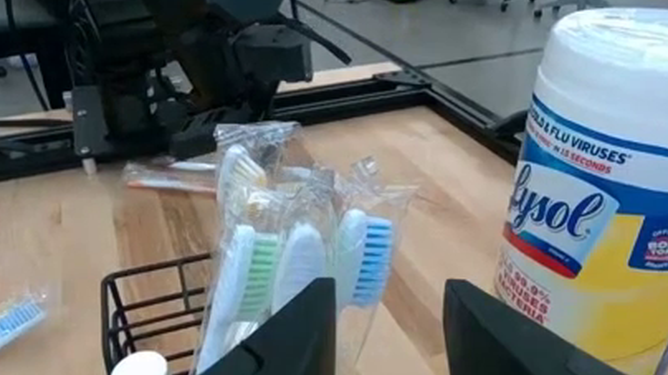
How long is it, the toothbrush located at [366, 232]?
close to 29 millimeters
